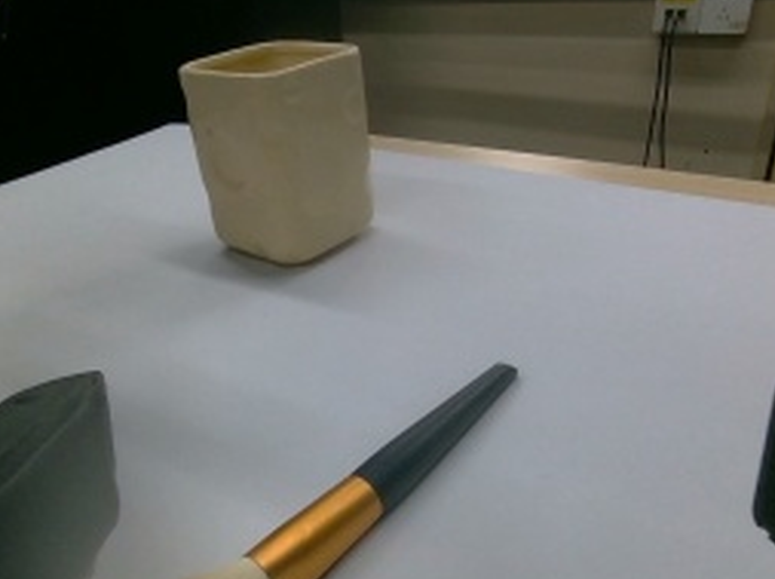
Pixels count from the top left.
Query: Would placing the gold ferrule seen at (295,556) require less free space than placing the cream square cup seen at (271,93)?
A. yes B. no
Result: A. yes
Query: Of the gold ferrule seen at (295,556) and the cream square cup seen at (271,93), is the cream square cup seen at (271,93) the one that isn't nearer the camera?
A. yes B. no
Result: A. yes
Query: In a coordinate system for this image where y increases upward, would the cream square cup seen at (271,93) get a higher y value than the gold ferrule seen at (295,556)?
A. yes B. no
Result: A. yes
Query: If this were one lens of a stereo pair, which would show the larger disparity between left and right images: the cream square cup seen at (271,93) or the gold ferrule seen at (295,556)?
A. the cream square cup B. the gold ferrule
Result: B. the gold ferrule
